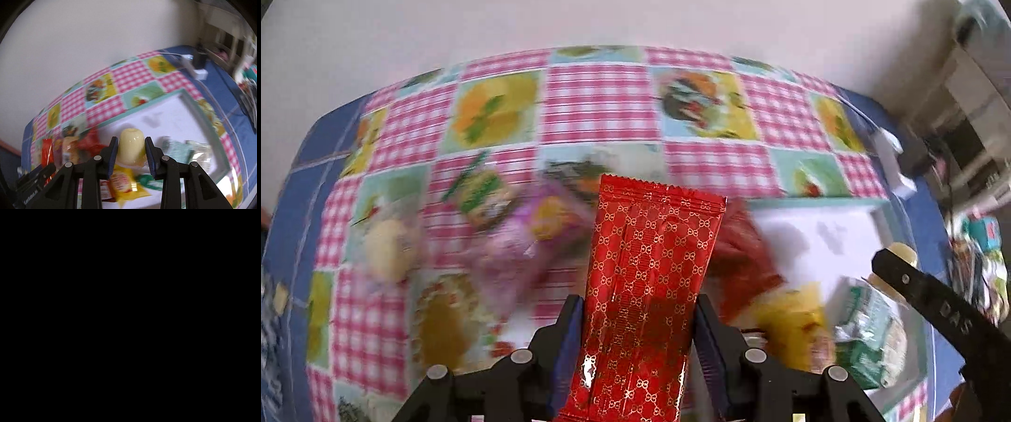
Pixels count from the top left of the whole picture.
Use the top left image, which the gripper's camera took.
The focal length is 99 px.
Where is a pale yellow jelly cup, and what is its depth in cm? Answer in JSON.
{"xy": [131, 149], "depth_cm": 9.6}
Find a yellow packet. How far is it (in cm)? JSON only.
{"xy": [123, 182], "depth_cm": 13.4}
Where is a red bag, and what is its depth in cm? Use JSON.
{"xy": [91, 143], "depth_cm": 18.0}
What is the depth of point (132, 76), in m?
0.316
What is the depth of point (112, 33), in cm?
27.2
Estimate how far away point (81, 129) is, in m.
0.268
